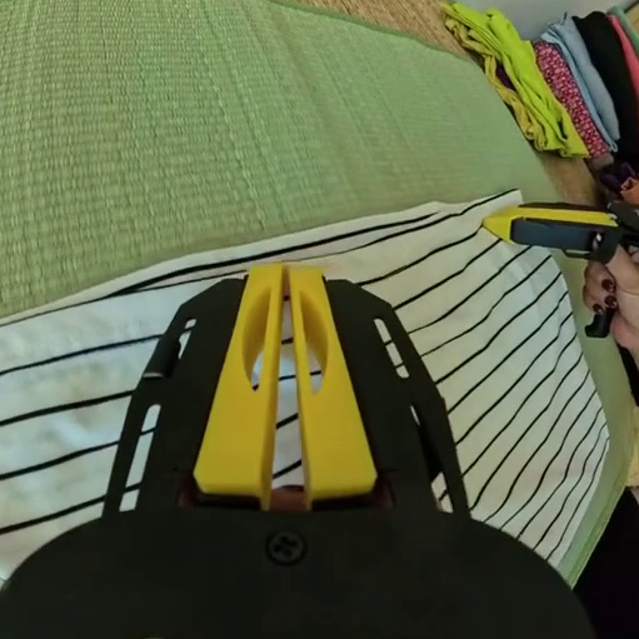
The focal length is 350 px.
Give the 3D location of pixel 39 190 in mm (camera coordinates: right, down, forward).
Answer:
(-190, -84, 182)

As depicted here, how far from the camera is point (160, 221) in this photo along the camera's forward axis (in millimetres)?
226

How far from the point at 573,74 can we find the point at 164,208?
136.2 centimetres

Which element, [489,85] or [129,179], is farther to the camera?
[489,85]

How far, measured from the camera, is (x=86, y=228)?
0.649 feet

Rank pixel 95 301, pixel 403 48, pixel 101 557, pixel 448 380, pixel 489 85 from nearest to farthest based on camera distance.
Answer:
pixel 101 557 → pixel 95 301 → pixel 448 380 → pixel 403 48 → pixel 489 85

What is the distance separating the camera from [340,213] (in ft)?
1.011

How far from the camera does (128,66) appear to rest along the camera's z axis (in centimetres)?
22.9

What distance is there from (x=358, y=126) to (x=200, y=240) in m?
0.231

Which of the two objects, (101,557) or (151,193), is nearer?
(101,557)

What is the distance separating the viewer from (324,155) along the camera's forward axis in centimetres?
31.4

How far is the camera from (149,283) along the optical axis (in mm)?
204

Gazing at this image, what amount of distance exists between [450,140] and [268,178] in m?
0.320

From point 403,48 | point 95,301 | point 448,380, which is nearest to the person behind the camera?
point 95,301

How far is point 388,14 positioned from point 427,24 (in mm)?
148

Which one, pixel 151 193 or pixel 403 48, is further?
pixel 403 48

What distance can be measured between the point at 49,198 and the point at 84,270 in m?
0.060

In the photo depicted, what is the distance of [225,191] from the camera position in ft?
0.841

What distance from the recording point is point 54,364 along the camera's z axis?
0.168 metres

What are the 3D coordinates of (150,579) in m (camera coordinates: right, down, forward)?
(-0.025, 0.042, 0.044)

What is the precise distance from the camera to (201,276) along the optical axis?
220 millimetres

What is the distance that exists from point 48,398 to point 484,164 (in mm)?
594

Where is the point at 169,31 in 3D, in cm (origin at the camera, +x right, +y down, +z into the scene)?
(-14.6, -28.5, 25.7)
